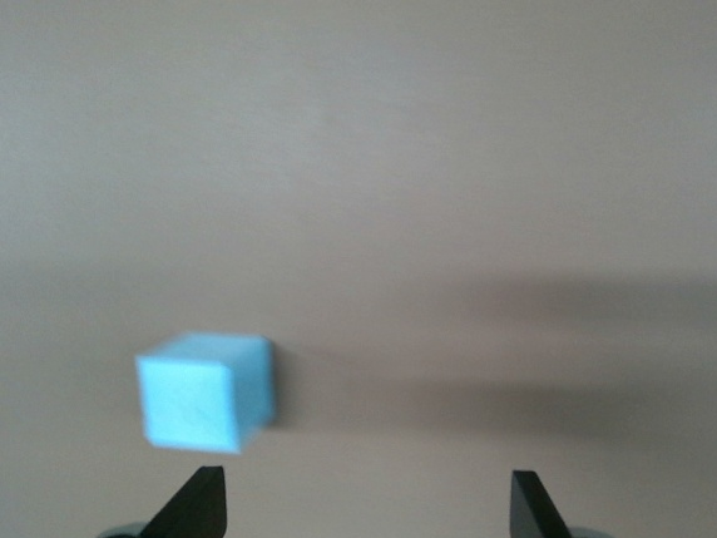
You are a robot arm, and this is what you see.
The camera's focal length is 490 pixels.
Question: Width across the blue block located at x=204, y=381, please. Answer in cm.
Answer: approximately 8.6 centimeters

